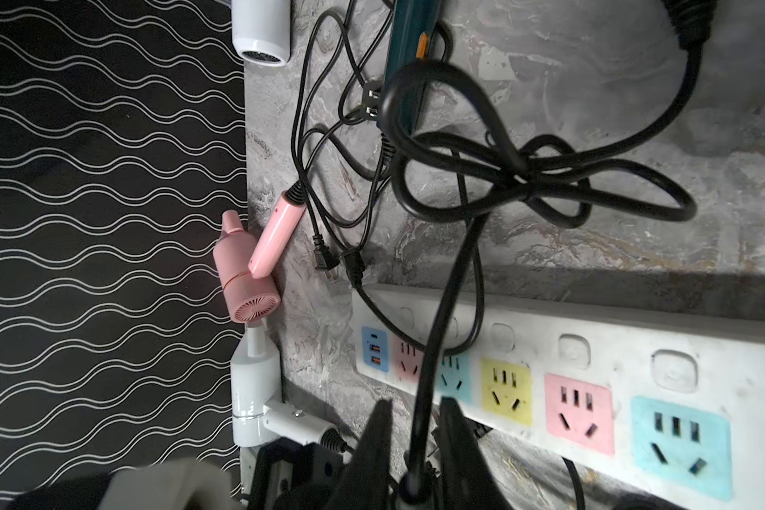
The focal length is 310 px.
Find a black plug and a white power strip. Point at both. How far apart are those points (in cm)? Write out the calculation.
Black plug: at (326, 260), depth ≈ 34.5 cm
White power strip: at (751, 401), depth ≈ 12.4 cm
Difference in the image plane ≈ 23.9 cm
Depth difference = 34.5 - 12.4 = 22.1 cm
Straight-line distance = √(difference in the image plane² + depth difference²) = √(23.9² + 22.1²) = 32.6 cm
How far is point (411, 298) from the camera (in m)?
0.245
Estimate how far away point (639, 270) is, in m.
0.170
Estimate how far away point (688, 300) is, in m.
0.158
